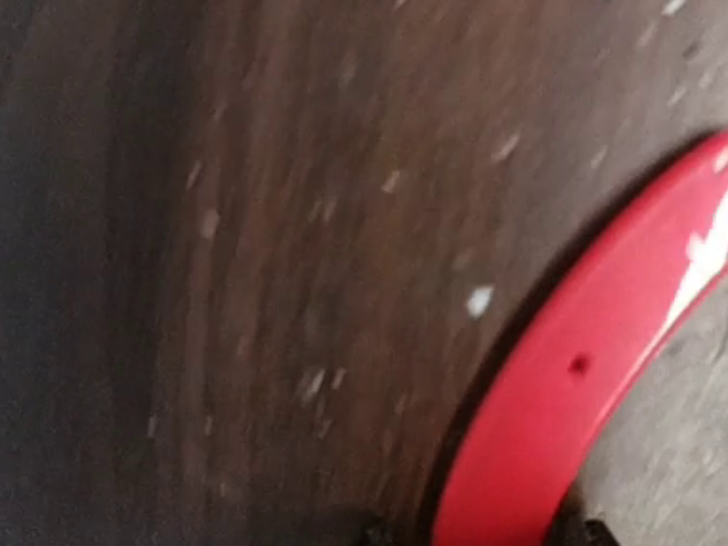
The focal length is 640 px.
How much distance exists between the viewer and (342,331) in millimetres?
91

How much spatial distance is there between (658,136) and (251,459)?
77 mm

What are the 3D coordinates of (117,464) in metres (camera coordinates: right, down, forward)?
(-0.043, 0.033, 0.102)

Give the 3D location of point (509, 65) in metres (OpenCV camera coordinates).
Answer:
(0.019, -0.028, 0.081)

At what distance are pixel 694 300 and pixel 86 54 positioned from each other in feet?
0.32

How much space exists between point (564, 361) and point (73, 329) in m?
0.08

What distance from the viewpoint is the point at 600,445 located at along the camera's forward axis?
0.290 ft

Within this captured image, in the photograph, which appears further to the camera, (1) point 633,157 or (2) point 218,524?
(2) point 218,524

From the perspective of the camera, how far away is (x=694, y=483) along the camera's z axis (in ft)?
0.29

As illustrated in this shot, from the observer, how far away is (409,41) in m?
0.08

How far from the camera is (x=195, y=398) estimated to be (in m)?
0.10

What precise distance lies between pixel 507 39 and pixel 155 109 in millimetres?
51

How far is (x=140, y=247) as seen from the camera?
9.4 centimetres

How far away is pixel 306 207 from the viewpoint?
8.9 centimetres

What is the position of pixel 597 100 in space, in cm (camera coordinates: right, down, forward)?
(3.1, -2.3, 8.0)

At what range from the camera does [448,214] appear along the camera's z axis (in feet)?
0.28

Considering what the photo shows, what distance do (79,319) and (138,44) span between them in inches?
1.71

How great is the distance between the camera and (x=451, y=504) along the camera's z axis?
9.0 cm

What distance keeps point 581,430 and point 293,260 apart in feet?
0.15
